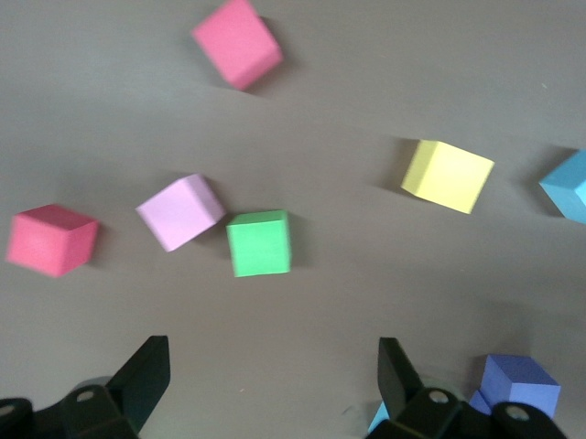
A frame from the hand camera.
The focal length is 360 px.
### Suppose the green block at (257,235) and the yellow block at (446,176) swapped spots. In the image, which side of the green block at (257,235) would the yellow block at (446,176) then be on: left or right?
left

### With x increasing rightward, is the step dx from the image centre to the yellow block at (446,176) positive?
yes

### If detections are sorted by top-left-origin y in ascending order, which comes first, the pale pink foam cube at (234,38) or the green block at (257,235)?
the pale pink foam cube

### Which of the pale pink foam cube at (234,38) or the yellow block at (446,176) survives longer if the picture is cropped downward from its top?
the yellow block

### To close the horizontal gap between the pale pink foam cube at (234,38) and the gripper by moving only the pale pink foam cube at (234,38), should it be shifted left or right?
right

